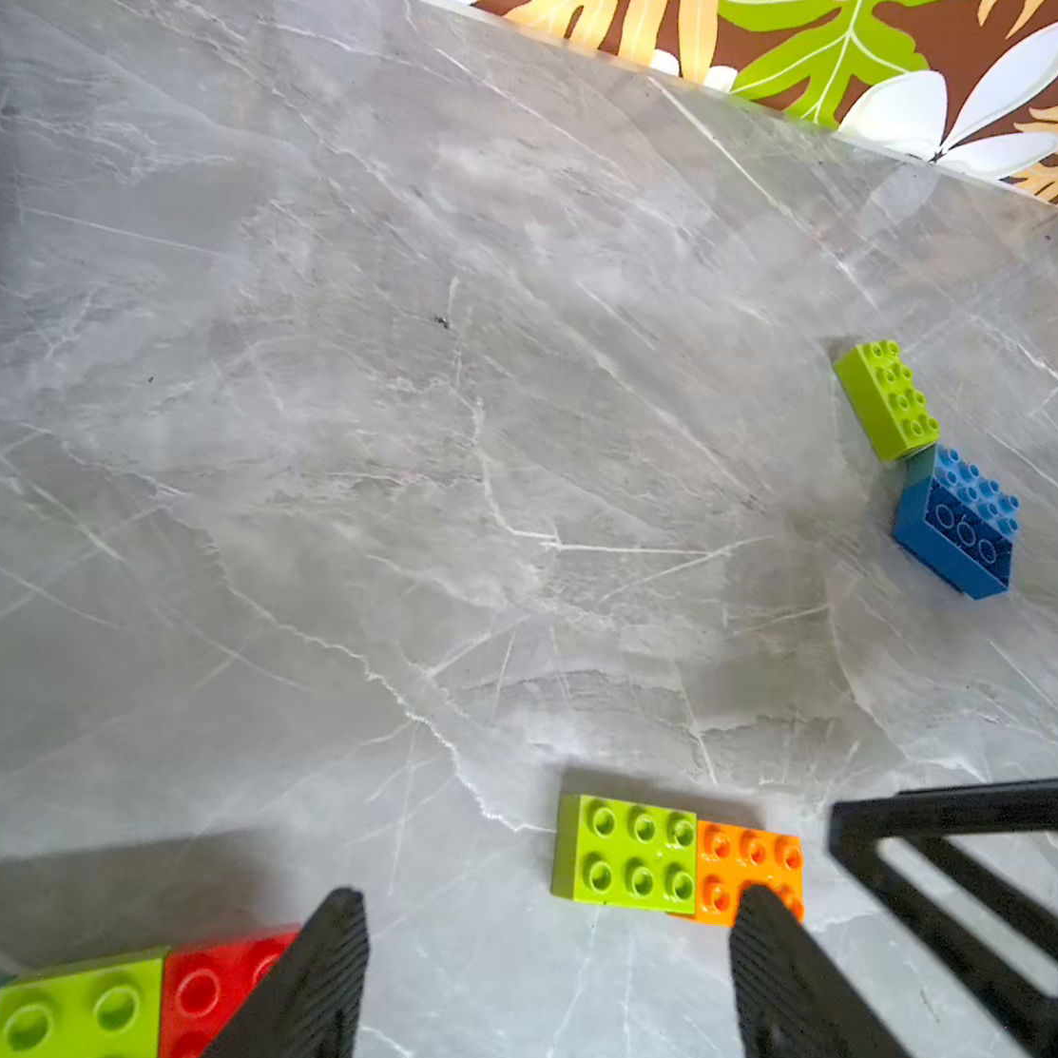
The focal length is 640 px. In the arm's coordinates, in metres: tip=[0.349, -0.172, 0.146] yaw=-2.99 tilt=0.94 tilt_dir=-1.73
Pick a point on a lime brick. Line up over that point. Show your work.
Lime brick: pixel (625, 849)
Where the gripper would land: (391, 891)
Offset right in the image: about 0.077 m
Offset up in the image: about 0.012 m
Image right, in the arm's axes = (cos(yaw), sin(yaw)) = (cos(-2.99), sin(-2.99)) = (-0.989, -0.151)
Image up, in the arm's axes = (-sin(yaw), cos(yaw)) = (0.151, -0.989)
Move = offset right * image right + offset up * image up = 0.077 * (-0.989, -0.151) + 0.012 * (0.151, -0.989) = (-0.074, -0.023) m
Target = tip + move = (0.349, -0.172) + (-0.074, -0.023) = (0.275, -0.195) m
Distance to move = sqrt((-0.074)^2 + (-0.023)^2) = 0.077 m
Lined up to begin with (within 0.02 m)? 0.077 >= 0.02, so no
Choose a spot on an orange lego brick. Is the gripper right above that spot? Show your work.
Orange lego brick: pixel (740, 853)
Where the gripper would land: (391, 891)
Offset right in the image: about 0.124 m
Offset up in the image: about 0.010 m
Image right, in the arm's axes = (cos(yaw), sin(yaw)) = (cos(-2.99), sin(-2.99)) = (-0.989, -0.151)
Image up, in the arm's axes = (-sin(yaw), cos(yaw)) = (0.151, -0.989)
Move = offset right * image right + offset up * image up = 0.124 * (-0.989, -0.151) + 0.010 * (0.151, -0.989) = (-0.121, -0.029) m
Target = tip + move = (0.349, -0.172) + (-0.121, -0.029) = (0.228, -0.201) m
Distance to move = sqrt((-0.121)^2 + (-0.029)^2) = 0.124 m
Lined up (within 0.02 m)? 0.124 >= 0.02, so no
